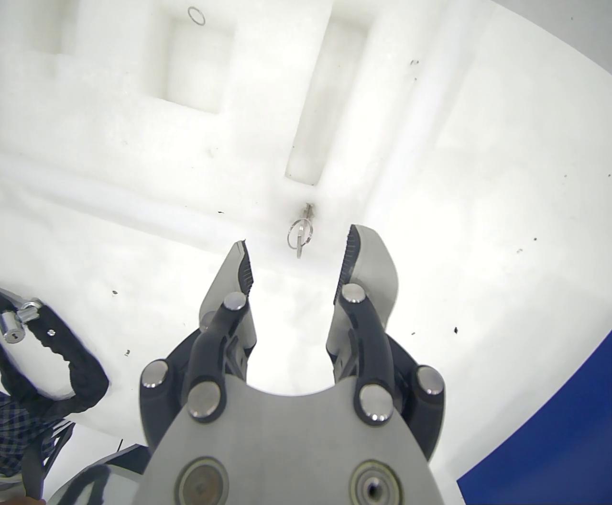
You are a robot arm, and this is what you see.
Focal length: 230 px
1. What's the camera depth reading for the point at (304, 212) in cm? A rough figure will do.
About 15 cm
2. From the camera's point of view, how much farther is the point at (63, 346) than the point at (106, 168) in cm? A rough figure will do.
About 10 cm
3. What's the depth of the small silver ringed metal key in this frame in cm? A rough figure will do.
About 16 cm
